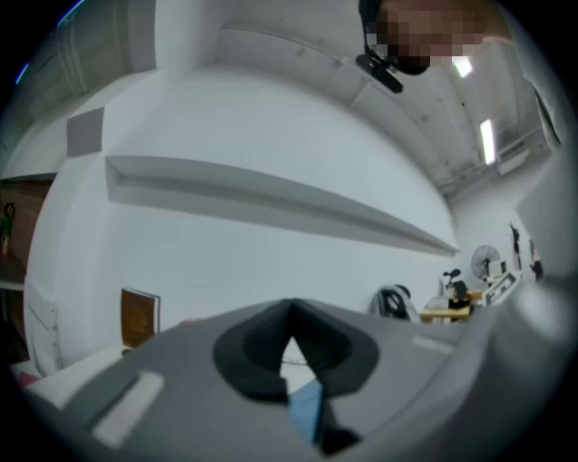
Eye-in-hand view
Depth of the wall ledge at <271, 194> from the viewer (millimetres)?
647mm or so.
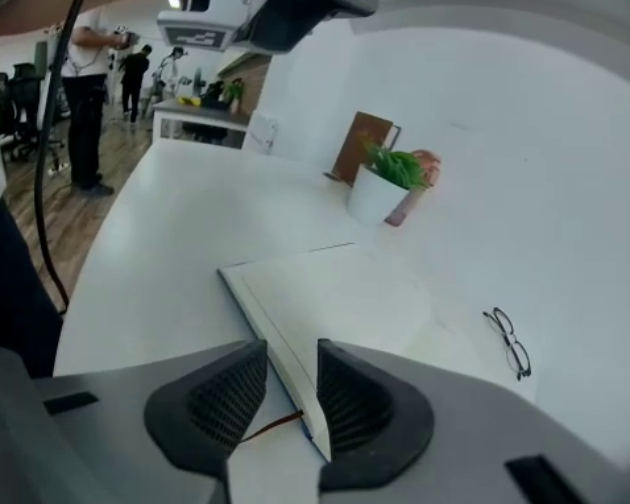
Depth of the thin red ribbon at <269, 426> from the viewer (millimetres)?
104mm or so.
